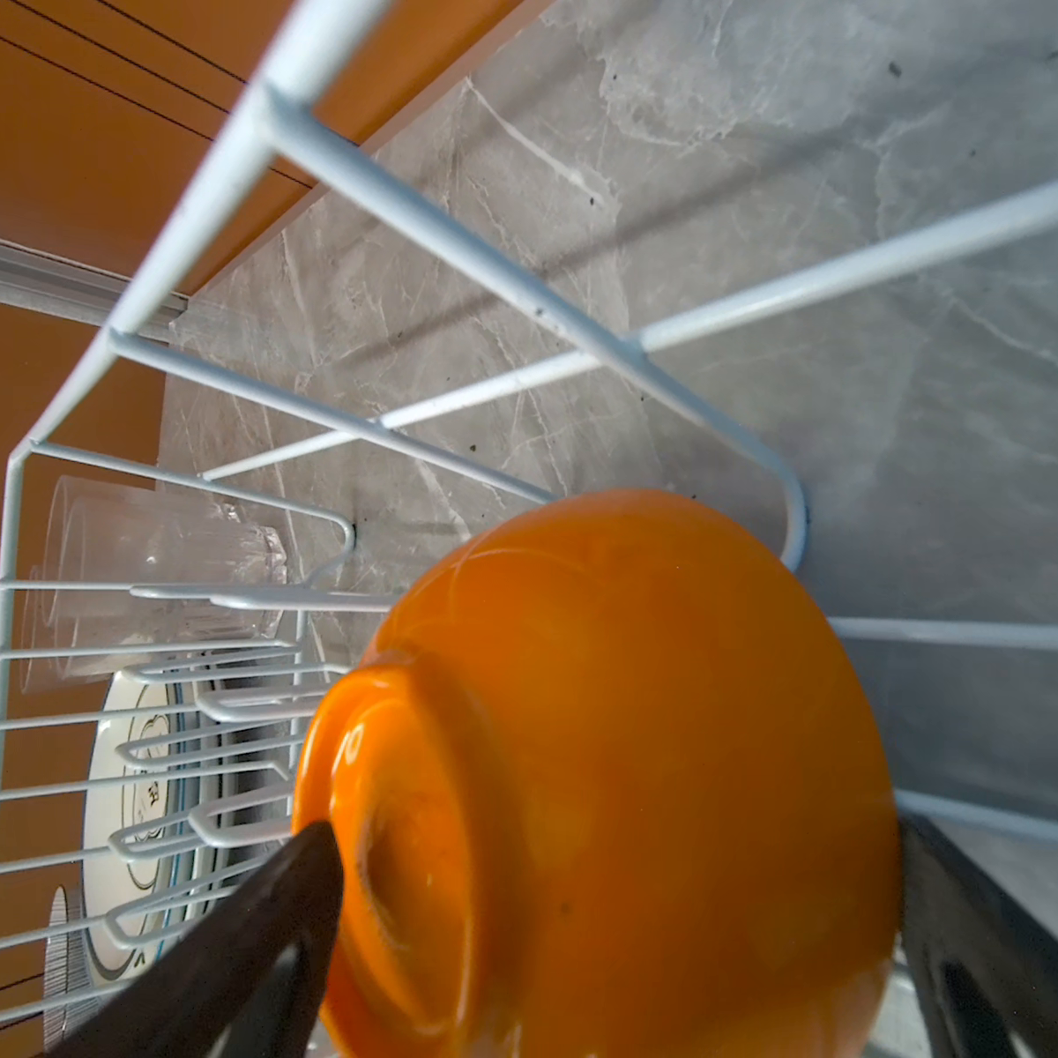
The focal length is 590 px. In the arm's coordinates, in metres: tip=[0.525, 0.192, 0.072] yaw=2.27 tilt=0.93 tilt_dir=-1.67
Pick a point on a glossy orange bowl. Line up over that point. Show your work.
Glossy orange bowl: pixel (595, 765)
Spot straight below the gripper: (607, 851)
Offset right in the image: about 0.013 m (measured in the arm's xy plane; from this camera angle, the point appears left of the landing spot)
Offset up in the image: about 0.017 m
Image right, in the arm's axes = (cos(yaw), sin(yaw)) = (cos(2.27), sin(2.27)) = (-0.644, 0.765)
Image up, in the arm's axes = (-sin(yaw), cos(yaw)) = (-0.765, -0.644)
Move = offset right * image right + offset up * image up = 0.013 * (-0.644, 0.765) + 0.017 * (-0.765, -0.644) = (-0.021, -0.001) m
New position = tip + move = (0.525, 0.192) + (-0.021, -0.001) = (0.504, 0.191) m
Distance to move = sqrt((-0.021)^2 + (-0.001)^2) = 0.021 m
Lined up before moving (within 0.02 m)? 0.021 >= 0.02, so no
